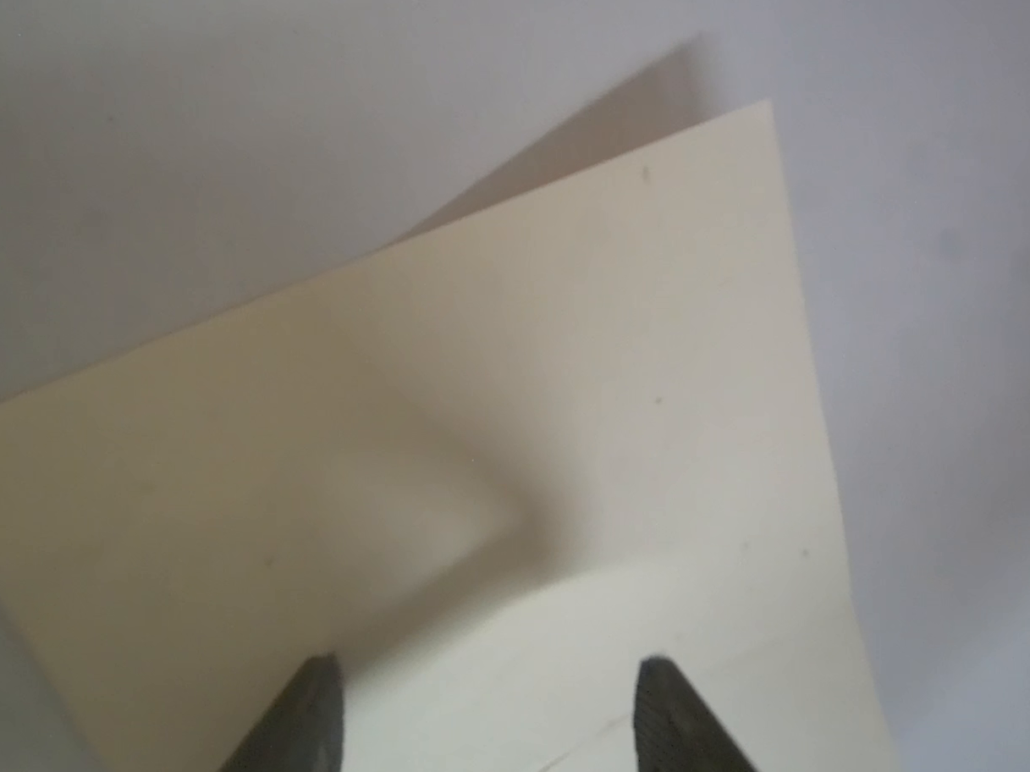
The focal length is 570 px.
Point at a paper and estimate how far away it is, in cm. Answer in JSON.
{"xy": [479, 465], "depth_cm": 10.3}
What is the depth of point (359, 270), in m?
0.091
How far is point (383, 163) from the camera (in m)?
0.090
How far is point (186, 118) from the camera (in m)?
0.079
